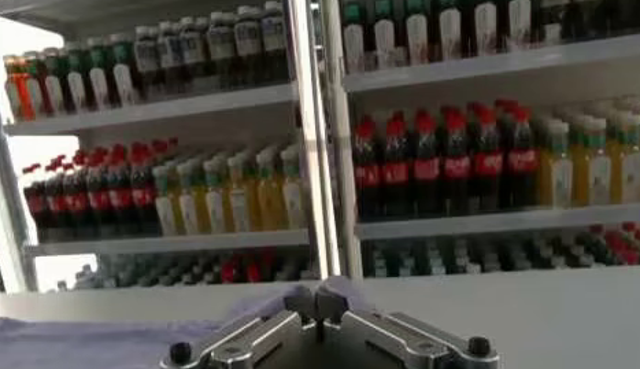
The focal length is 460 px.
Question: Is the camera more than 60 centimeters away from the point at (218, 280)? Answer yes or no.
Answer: yes

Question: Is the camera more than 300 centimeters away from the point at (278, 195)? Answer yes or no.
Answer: no

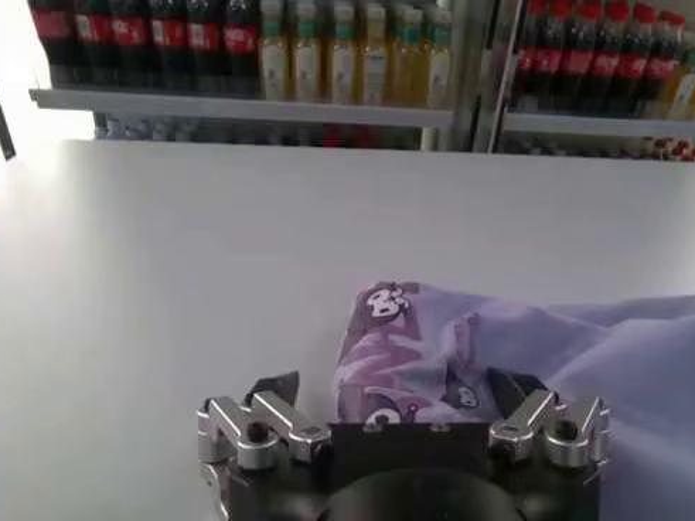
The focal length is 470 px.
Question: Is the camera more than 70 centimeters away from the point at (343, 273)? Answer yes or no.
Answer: no

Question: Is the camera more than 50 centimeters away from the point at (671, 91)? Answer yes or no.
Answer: yes

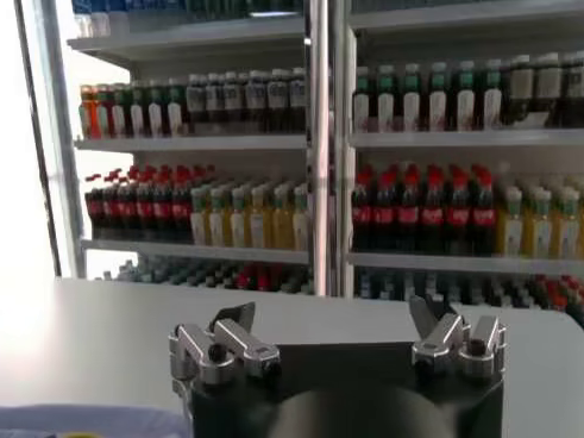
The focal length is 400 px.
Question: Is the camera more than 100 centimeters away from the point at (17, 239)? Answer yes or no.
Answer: yes

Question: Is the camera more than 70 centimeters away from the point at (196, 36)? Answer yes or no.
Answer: yes

